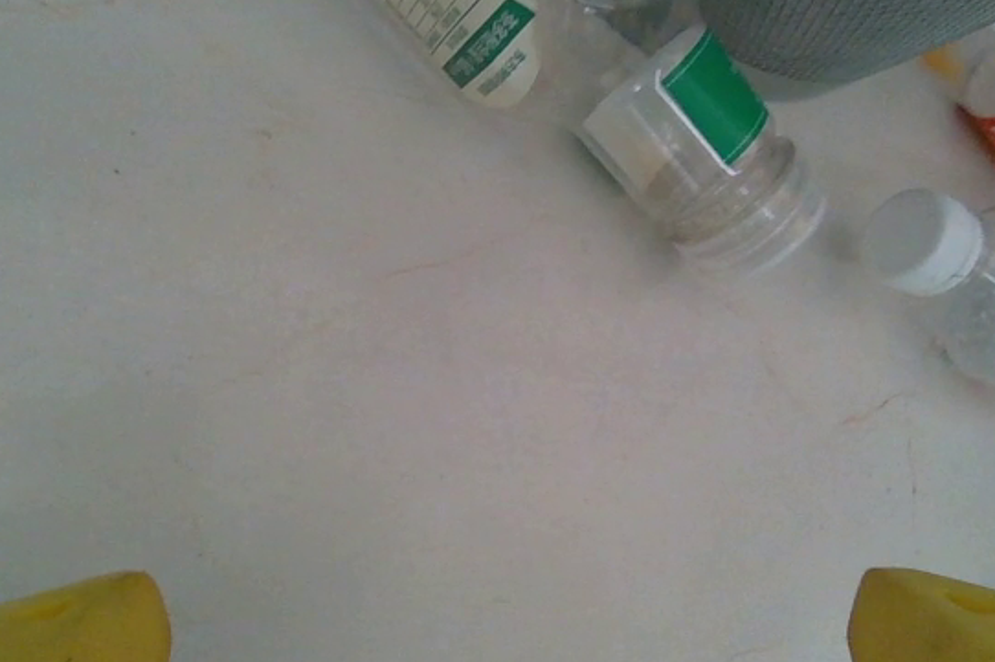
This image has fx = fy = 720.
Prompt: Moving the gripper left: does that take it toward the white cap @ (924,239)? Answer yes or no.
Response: No.

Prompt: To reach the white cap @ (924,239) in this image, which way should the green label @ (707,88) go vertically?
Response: down

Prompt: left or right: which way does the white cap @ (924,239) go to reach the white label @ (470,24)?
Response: left

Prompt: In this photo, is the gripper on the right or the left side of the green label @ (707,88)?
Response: left

